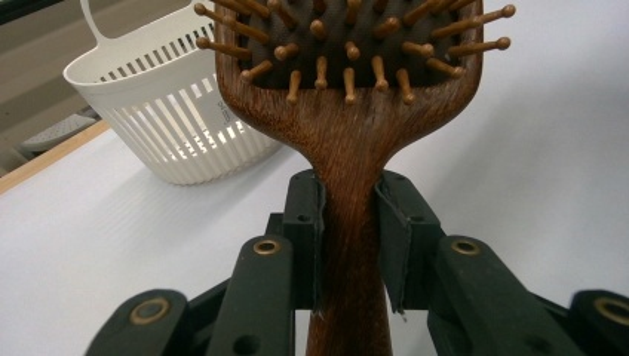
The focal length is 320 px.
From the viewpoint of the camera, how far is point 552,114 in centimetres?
23.0

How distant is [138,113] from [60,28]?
1.235 meters

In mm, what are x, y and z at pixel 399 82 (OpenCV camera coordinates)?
(20, -23, 78)

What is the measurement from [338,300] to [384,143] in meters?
0.041

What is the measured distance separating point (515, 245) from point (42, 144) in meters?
1.911

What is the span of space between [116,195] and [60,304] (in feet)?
0.332

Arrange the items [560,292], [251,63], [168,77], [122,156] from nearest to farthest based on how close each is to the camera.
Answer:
[251,63]
[560,292]
[168,77]
[122,156]

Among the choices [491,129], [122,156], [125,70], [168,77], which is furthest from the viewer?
[122,156]

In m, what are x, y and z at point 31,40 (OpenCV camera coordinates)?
(-0.923, -0.448, 1.044)

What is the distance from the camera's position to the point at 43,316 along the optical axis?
211mm

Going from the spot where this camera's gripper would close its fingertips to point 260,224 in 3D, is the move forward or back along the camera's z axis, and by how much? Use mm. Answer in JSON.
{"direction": "forward", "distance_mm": 109}

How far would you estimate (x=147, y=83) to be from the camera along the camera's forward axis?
0.647ft

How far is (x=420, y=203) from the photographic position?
7.4cm

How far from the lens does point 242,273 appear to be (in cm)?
5.7

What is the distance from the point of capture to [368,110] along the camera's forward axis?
81 millimetres

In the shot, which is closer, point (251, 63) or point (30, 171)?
point (251, 63)

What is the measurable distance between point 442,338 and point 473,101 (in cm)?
24.0

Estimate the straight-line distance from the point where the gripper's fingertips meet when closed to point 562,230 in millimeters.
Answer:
137

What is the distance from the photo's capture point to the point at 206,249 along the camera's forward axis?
0.218 metres

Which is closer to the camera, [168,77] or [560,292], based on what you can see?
[560,292]

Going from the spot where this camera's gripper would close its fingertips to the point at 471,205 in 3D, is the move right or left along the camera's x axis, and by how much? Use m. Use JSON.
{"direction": "right", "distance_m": 0.085}

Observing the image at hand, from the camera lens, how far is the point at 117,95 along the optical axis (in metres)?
0.202

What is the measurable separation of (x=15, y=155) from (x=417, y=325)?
5.123ft

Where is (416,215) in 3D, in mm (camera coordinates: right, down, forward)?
(21, 8, 68)

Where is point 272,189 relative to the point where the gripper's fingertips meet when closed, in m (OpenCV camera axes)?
(-0.042, 0.001, 0.131)

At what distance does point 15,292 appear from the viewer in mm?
231
